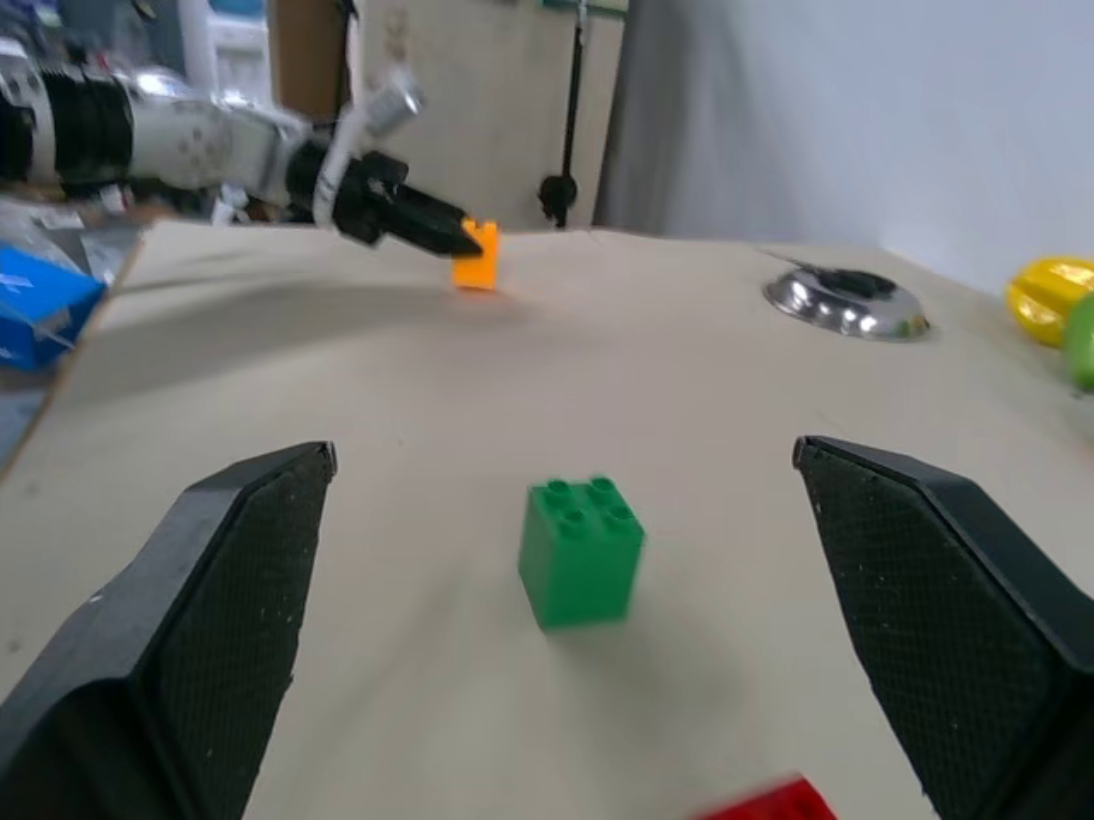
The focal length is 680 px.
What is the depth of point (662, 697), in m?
0.211
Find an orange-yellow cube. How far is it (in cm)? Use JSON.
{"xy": [477, 253], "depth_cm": 49.3}
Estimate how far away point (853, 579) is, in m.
0.088
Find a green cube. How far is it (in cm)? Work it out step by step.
Pixel: (582, 549)
Opposite edges: (578, 481), (584, 626)
Size in pixels = sqrt((584 - 578)^2 + (626 - 481)^2) = 145 px
Real size ≈ 5.0 cm
Distance from the camera = focal length * real size / size in pixels = 680 * 5.0 / 145 = 23.4 cm
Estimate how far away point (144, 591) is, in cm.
6.1
